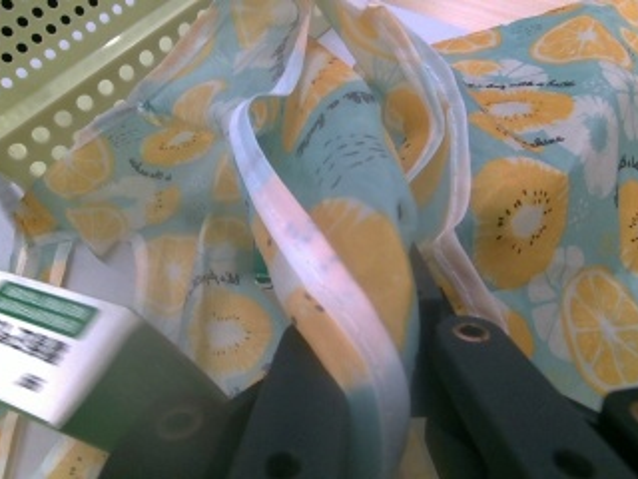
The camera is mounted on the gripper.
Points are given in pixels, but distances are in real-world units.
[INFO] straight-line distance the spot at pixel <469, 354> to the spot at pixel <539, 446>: 0.018 metres.
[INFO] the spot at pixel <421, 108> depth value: 0.126 metres.
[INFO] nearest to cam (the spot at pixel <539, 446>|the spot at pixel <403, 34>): The spot at pixel <539, 446>.
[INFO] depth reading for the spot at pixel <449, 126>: 0.125 metres.
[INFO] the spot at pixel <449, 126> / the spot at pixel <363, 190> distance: 0.053 metres.
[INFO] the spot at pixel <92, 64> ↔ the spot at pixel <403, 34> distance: 0.383 metres.
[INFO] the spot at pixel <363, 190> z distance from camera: 0.086 metres.
